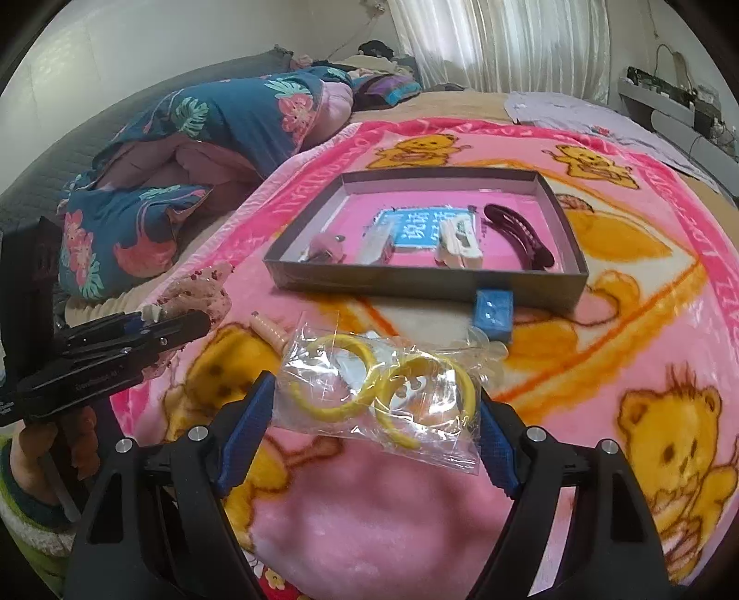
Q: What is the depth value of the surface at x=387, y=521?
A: I'd say 12.8 cm.
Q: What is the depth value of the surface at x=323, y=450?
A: I'd say 16.4 cm.
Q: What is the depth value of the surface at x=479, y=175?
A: I'd say 34.9 cm.
